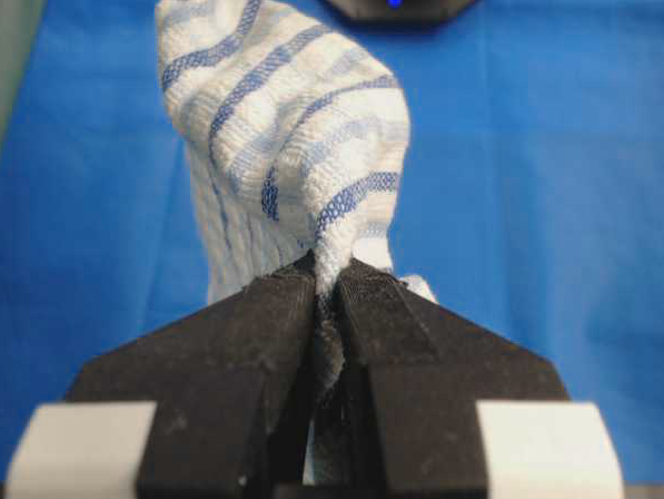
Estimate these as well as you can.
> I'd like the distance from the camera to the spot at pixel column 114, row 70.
653 millimetres from the camera.
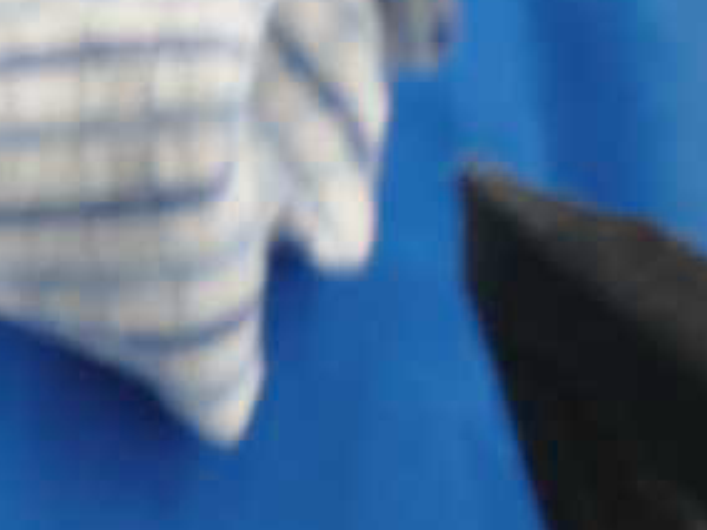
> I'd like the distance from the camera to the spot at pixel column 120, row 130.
268 millimetres from the camera.
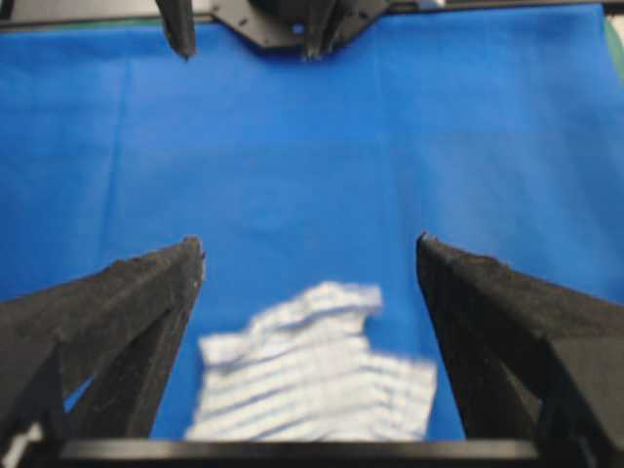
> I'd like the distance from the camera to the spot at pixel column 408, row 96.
633 millimetres from the camera.
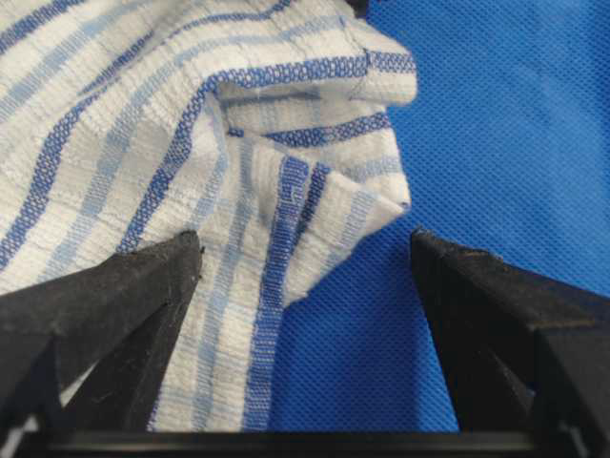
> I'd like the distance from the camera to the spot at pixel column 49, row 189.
155 millimetres from the camera.
